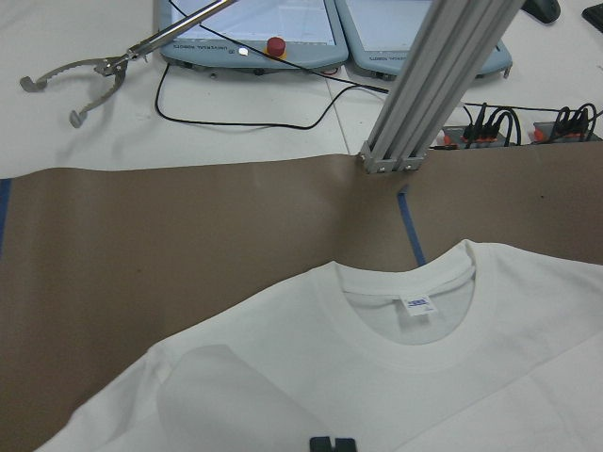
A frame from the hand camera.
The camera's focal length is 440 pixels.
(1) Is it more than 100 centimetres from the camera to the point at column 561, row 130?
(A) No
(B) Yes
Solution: (A)
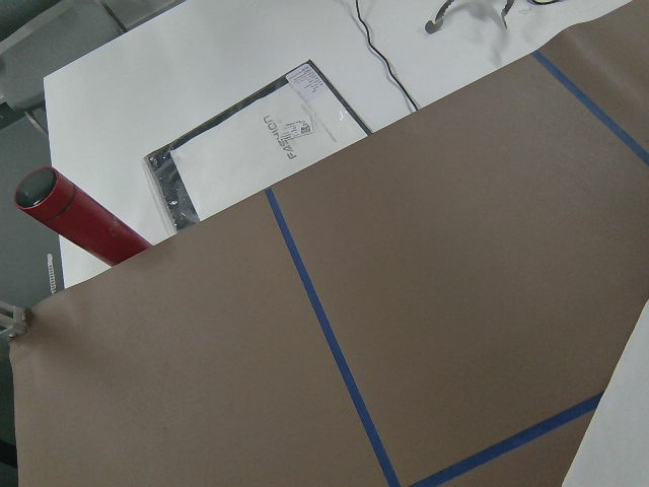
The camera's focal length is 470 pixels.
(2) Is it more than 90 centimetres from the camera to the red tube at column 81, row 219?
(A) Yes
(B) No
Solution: (B)
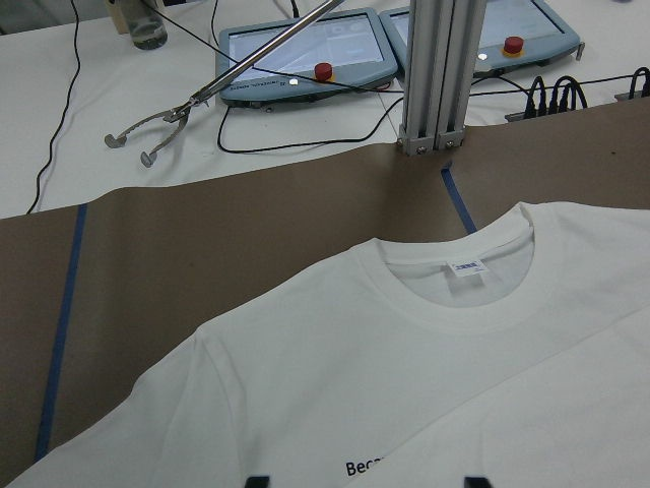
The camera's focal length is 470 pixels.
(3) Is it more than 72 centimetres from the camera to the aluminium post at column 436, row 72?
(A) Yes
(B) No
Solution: (B)
